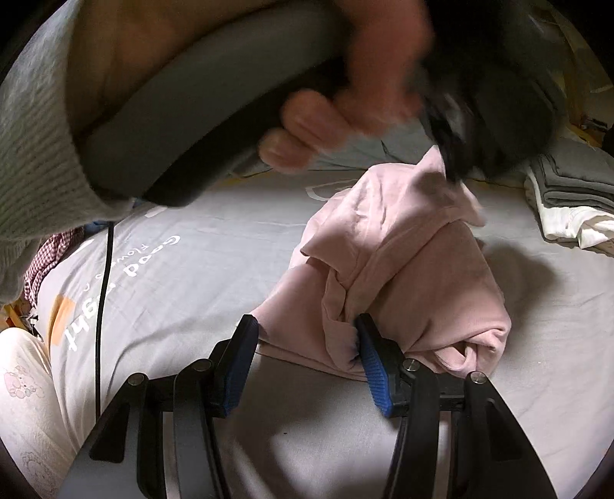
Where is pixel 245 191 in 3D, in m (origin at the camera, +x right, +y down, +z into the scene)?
(-0.127, -0.141, 0.461)

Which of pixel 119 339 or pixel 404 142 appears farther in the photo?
pixel 404 142

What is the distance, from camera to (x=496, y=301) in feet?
0.289

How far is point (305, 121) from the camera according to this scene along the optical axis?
62mm

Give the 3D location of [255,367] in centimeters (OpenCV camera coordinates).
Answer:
(-2.9, 6.1, 12.2)

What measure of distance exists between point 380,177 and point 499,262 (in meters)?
0.129

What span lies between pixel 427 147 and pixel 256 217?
39.0 centimetres

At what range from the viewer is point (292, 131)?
2.52 inches

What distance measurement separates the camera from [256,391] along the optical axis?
0.358 ft

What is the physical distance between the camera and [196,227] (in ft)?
1.067

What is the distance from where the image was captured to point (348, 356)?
108 mm

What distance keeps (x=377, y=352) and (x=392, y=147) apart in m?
0.518

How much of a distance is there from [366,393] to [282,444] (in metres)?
0.048

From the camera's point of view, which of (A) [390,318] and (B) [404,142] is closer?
(A) [390,318]

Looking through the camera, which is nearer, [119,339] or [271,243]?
[119,339]

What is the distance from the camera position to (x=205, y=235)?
0.961ft

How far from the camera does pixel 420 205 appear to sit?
12.9 centimetres

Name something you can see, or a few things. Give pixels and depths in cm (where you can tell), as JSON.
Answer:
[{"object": "pink garment", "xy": [403, 269], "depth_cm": 12.0}, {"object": "black cable", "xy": [98, 332]}, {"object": "grey bedsheet", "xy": [192, 276], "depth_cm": 21.0}]
